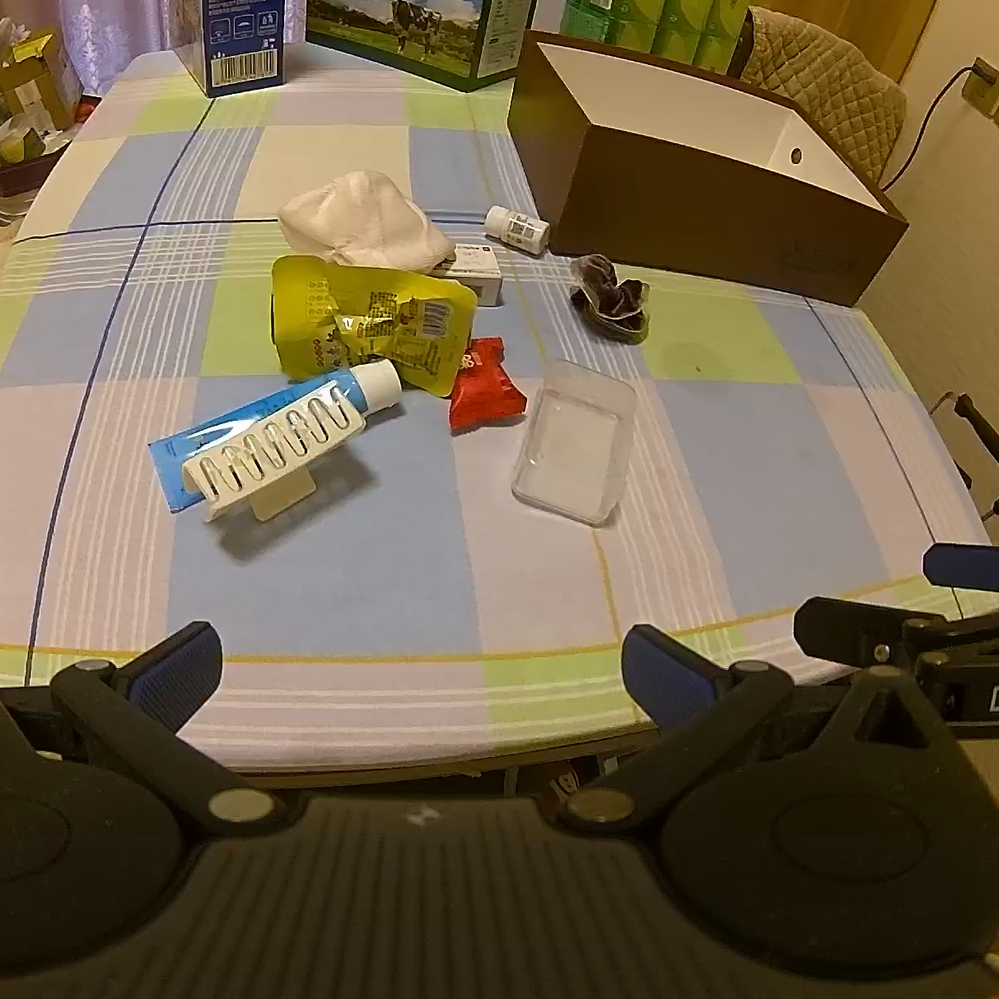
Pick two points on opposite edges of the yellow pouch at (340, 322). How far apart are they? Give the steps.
True size ~ 10.9 cm
Endpoints: (270, 314), (470, 337)
Size in pixels = sqrt((470 - 270)**2 + (337 - 314)**2) = 201 px
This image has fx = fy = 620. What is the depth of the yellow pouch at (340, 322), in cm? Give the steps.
Distance from the camera = focal length * true size / size in pixels = 620 * 10.9 / 201 = 33.6 cm
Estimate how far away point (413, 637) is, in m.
0.28
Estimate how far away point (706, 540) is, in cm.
32.8
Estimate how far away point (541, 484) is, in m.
0.34
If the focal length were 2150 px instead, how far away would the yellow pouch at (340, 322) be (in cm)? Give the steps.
Distance from the camera = focal length * true size / size in pixels = 2150 * 10.9 / 201 = 116.6 cm
